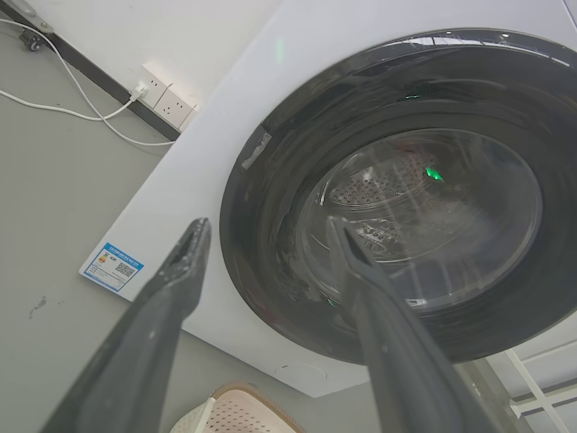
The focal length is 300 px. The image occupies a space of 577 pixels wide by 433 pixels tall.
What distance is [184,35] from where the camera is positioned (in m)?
0.82

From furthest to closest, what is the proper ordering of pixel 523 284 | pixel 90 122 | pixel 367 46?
1. pixel 90 122
2. pixel 523 284
3. pixel 367 46

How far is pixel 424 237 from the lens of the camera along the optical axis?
0.47 metres

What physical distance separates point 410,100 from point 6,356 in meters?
0.63

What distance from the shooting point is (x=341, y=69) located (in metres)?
0.26

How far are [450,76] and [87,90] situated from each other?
102.1 cm

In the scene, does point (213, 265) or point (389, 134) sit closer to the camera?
point (389, 134)

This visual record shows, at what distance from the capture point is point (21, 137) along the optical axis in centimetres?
62.7

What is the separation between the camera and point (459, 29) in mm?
246

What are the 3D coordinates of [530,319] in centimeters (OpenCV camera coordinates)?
(34.6, 14.8, 42.5)

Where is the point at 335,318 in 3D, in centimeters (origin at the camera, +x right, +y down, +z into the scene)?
(7.3, 16.0, 46.9)

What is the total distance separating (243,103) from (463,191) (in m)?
0.31

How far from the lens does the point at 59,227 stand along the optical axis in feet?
1.88

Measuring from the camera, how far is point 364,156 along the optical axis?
355 mm

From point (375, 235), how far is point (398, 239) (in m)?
0.04

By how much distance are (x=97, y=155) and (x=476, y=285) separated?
0.89m

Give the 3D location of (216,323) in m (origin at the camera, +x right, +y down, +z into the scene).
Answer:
(-0.141, 0.209, 0.572)

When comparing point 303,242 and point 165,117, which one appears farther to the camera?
point 165,117

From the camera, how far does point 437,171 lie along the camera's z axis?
38.8 centimetres

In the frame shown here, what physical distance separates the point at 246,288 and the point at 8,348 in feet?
1.21

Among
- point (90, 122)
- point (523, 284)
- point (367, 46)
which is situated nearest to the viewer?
point (367, 46)

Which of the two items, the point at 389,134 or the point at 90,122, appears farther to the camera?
the point at 90,122

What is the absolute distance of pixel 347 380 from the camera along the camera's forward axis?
0.67 m
